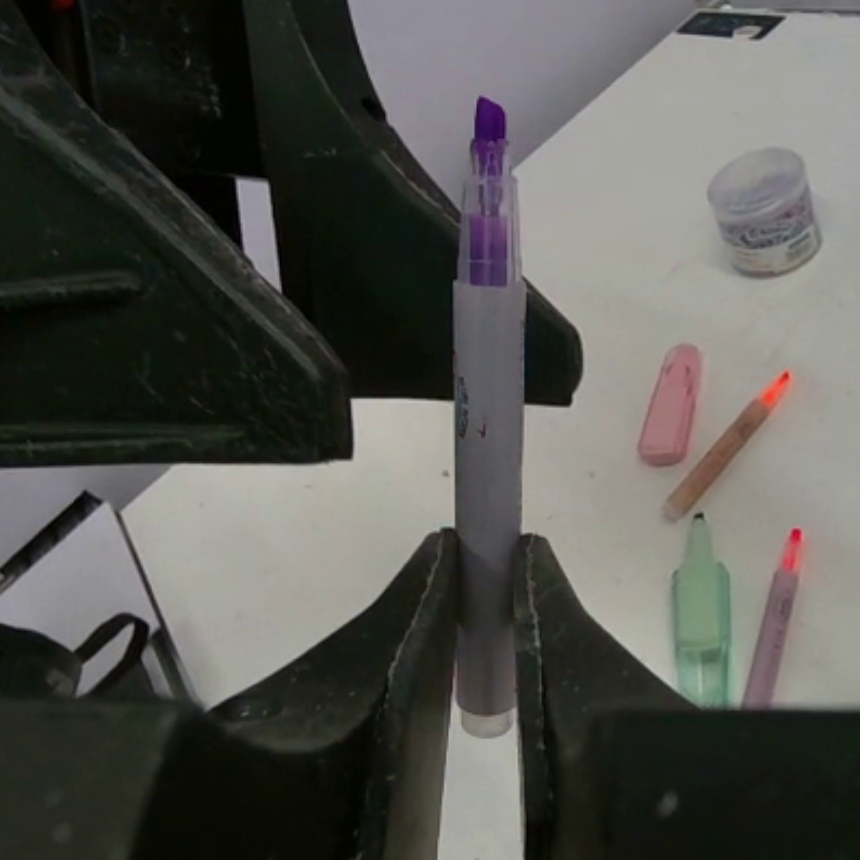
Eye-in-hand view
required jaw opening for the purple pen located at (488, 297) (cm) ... 1.0
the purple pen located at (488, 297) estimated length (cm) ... 10.6
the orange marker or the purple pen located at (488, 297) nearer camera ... purple pen
